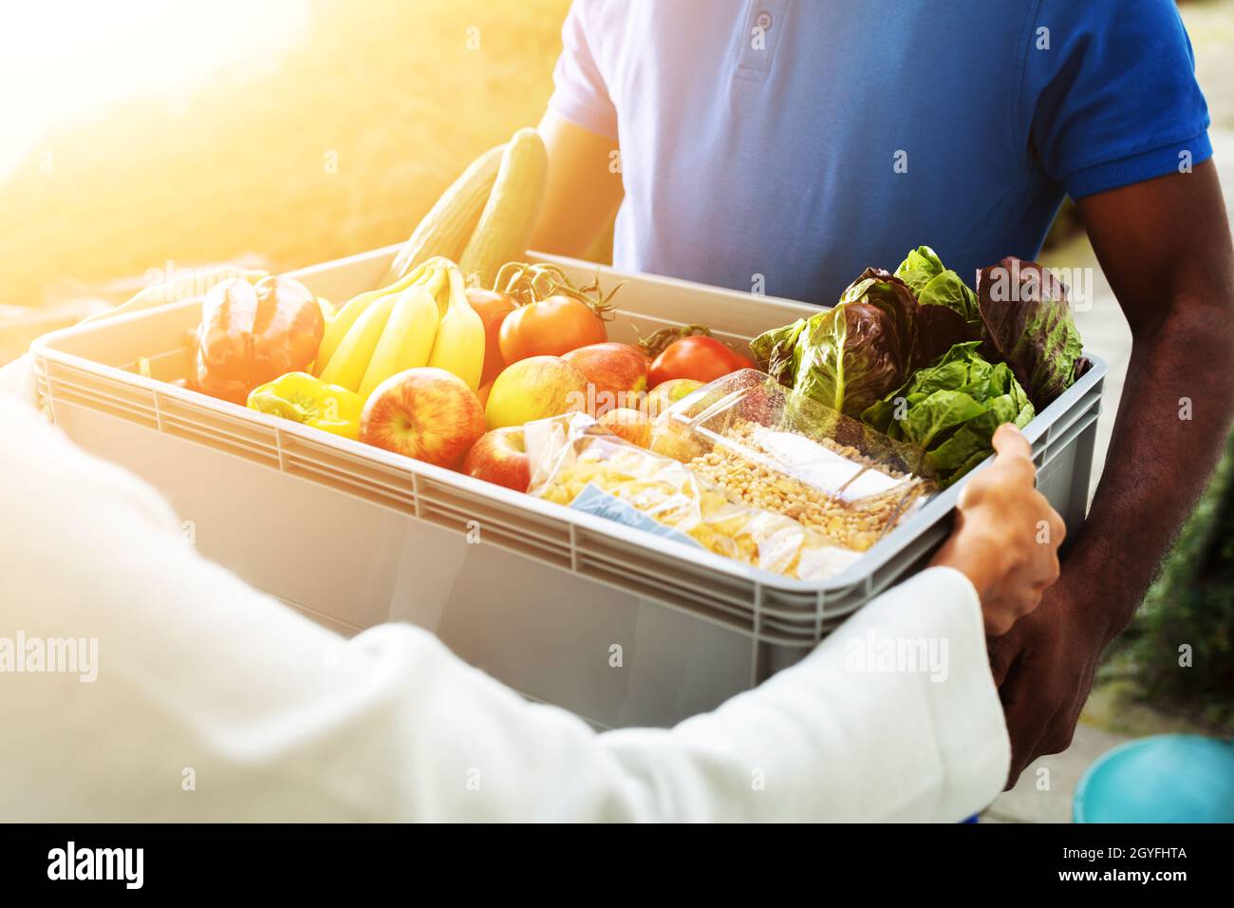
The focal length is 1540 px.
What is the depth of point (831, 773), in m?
0.72
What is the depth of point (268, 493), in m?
0.97
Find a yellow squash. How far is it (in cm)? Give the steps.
Pixel: (509, 209)
Endpoints: (480, 284), (537, 132)
Size in pixels = √((537 - 480)² + (284 - 132)²) = 162 px
Physical size ≈ 13.8 cm
Distance = focal length × physical size / size in pixels = 1540 × 13.8 / 162 = 131.2 cm
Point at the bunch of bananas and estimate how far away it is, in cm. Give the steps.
Pixel: (405, 331)
Endpoints: (313, 366), (473, 309)
Size in pixels = √((473 - 313)² + (366 - 309)²) = 170 px
Physical size ≈ 11.9 cm
Distance = focal length × physical size / size in pixels = 1540 × 11.9 / 170 = 107.8 cm
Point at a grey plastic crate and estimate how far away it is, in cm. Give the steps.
Pixel: (493, 537)
Endpoints: (48, 410), (1077, 521)
Size in pixels = √((1077 - 48)² + (521 - 410)²) = 1035 px
Physical size ≈ 61.4 cm
Distance = focal length × physical size / size in pixels = 1540 × 61.4 / 1035 = 91.4 cm
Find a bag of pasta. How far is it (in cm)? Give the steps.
Pixel: (669, 501)
Endpoints: (526, 439), (842, 570)
Size in pixels = √((842 - 526)² + (570 - 439)²) = 342 px
Physical size ≈ 19.5 cm
Distance = focal length × physical size / size in pixels = 1540 × 19.5 / 342 = 87.8 cm
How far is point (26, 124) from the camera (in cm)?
137.2
